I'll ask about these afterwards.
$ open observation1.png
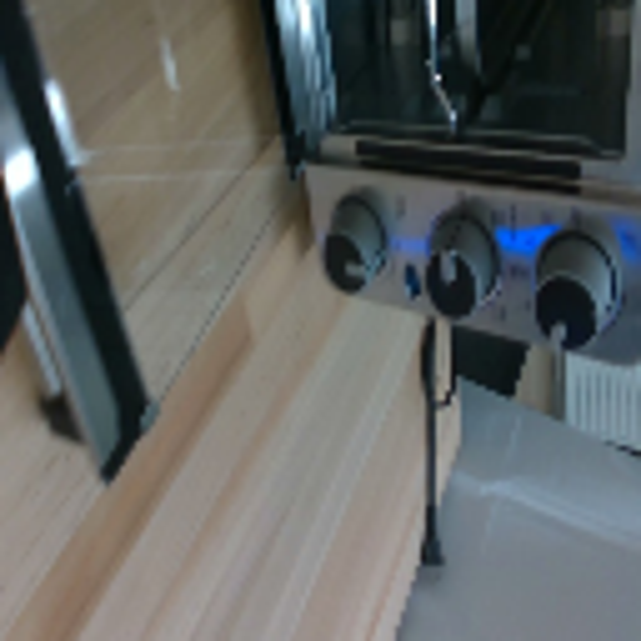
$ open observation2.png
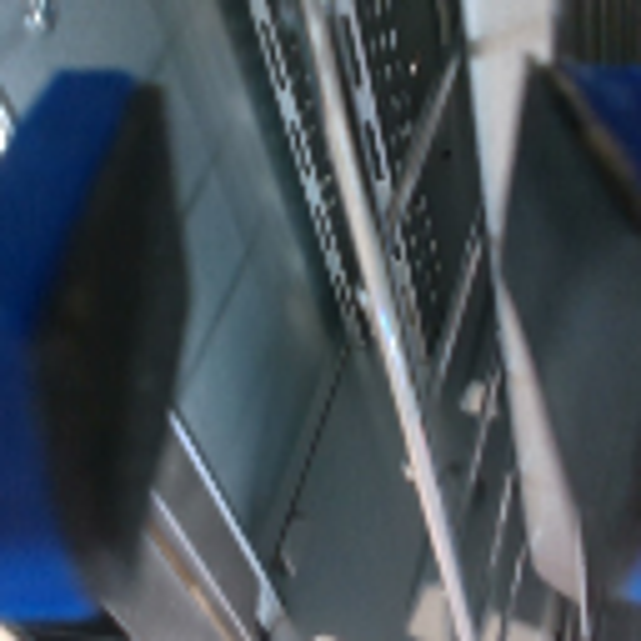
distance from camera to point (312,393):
8.0 inches
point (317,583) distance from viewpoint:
7.0 inches
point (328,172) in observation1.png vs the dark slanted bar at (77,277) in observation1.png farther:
point (328,172) in observation1.png
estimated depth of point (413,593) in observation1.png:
28.2 inches
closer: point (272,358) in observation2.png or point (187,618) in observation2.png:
point (187,618) in observation2.png
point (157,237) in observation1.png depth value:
11.7 inches
